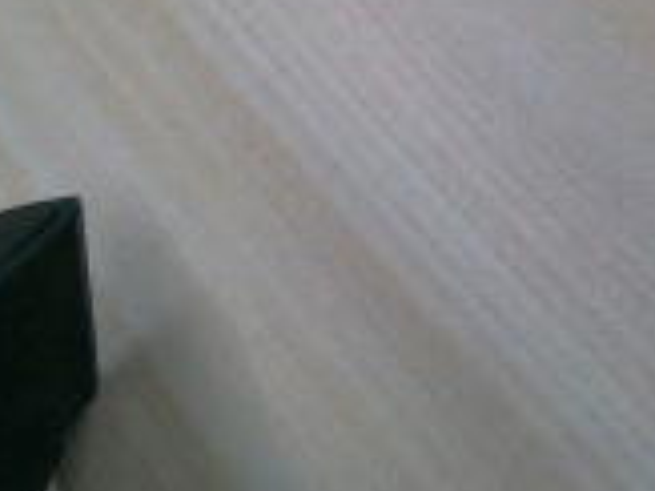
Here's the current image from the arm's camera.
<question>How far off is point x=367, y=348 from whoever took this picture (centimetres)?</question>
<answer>10</answer>
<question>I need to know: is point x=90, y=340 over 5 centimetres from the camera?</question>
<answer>yep</answer>
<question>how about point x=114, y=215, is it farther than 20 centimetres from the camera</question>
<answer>nope</answer>
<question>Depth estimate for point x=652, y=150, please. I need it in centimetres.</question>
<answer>11</answer>
